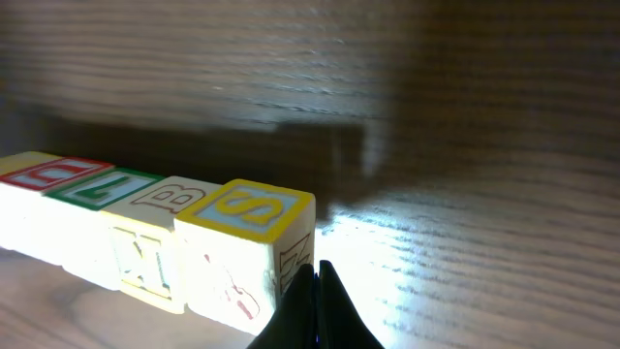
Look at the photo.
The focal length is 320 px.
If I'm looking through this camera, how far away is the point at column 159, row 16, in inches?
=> 4.2 inches
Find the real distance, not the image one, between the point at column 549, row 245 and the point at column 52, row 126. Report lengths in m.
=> 0.200 metres
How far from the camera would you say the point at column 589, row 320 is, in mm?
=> 100 millimetres
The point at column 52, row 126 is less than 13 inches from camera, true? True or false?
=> true
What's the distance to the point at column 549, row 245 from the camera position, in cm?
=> 9.6 centimetres
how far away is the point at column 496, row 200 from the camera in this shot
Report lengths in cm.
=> 9.6 centimetres
